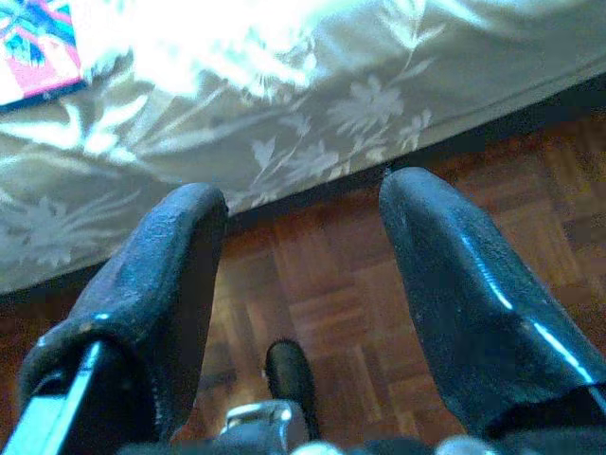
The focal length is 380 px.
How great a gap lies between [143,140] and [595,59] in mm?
480

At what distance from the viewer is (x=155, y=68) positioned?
1.071 feet

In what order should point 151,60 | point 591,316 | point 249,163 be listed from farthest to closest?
point 591,316 → point 249,163 → point 151,60

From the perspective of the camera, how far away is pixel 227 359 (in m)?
0.714

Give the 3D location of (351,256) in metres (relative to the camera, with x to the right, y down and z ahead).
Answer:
(0.096, 0.065, 0.722)

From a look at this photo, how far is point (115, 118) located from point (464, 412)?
345 millimetres

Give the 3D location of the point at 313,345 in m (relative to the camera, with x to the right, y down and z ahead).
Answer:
(0.024, 0.228, 0.704)

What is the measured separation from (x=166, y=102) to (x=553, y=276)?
0.711 meters

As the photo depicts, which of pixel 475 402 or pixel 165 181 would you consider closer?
pixel 475 402

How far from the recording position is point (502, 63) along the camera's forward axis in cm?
38.1

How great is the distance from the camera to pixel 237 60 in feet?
1.081

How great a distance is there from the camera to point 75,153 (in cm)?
33.2

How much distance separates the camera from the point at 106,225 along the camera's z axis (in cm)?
43.6

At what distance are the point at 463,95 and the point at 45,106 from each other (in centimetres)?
40.4

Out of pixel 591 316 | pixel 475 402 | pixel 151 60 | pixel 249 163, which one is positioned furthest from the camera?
pixel 591 316

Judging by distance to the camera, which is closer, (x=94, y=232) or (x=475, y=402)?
(x=475, y=402)

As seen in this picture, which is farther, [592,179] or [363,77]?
[592,179]

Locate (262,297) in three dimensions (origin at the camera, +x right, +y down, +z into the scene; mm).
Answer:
(-72, 143, 727)

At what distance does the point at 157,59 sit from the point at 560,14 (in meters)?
0.361

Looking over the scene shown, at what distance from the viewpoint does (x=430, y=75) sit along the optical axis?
0.369 m

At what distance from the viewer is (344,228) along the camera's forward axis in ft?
2.396

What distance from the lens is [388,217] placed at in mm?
98

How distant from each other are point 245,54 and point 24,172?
0.730 feet
